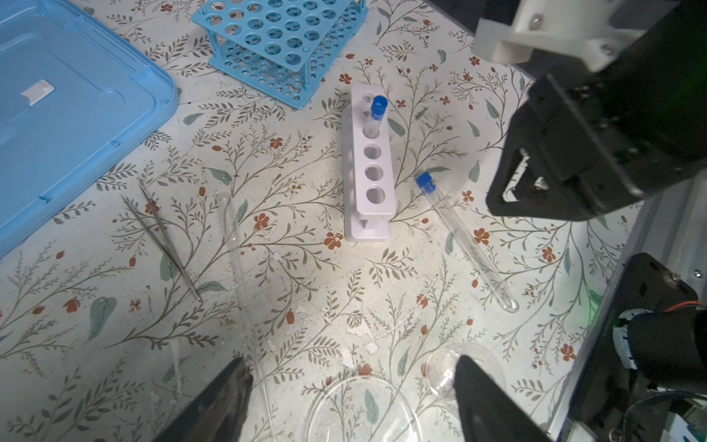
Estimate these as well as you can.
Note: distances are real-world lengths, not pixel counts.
A straight line from the spot at pixel (408, 139) to the spot at pixel (433, 257) would be 138 mm long.
In this image, the depth of the spot at pixel (622, 123) is roughly 118 mm.
The depth of the spot at pixel (161, 59) exceeds that of the spot at pixel (433, 257) by 43 mm.
The spot at pixel (506, 232) is at a depth of 297 mm.
Looking through the camera, the spot at pixel (598, 309) is about 279 mm away.
The distance between the lens and the spot at pixel (408, 139) is 325 mm.
The Euclidean distance from the spot at pixel (161, 59) to the spot at pixel (622, 123) measures 434 mm.
